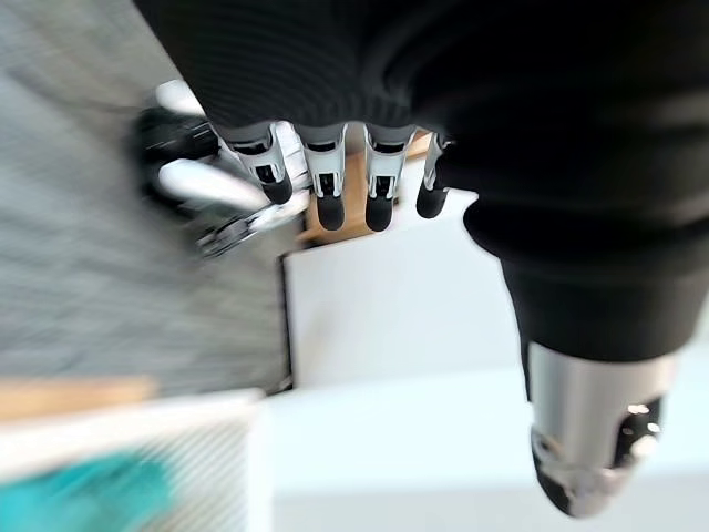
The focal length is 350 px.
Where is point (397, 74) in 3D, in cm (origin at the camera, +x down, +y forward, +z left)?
(-3.8, 6.2, -0.6)

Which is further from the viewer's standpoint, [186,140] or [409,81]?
[186,140]

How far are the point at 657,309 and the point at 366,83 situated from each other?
66 mm

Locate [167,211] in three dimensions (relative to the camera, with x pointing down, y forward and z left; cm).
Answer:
(-22.1, 99.0, 55.3)

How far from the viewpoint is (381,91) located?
0.069 meters

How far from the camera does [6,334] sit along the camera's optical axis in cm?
61.9

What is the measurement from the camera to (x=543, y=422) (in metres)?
0.082

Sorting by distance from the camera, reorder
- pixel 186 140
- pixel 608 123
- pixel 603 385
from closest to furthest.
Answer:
pixel 608 123
pixel 603 385
pixel 186 140

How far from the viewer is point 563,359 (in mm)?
71

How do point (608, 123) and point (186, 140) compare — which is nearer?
point (608, 123)

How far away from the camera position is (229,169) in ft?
3.189

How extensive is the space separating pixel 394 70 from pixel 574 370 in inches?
2.65

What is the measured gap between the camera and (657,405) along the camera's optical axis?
6.8cm

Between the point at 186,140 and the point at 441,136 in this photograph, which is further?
the point at 186,140

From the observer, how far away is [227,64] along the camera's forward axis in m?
0.069

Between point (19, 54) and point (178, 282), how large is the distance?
0.582 metres

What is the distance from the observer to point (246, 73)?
2.80 inches

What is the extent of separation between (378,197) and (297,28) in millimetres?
120

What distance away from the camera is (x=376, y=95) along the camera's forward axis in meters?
0.071

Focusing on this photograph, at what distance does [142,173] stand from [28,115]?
0.843 ft

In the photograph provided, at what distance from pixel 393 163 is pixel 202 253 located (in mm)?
1111

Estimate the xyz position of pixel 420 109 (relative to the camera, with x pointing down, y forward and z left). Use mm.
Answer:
(-33, 63, -11)

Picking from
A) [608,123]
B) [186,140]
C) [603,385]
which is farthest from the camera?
[186,140]
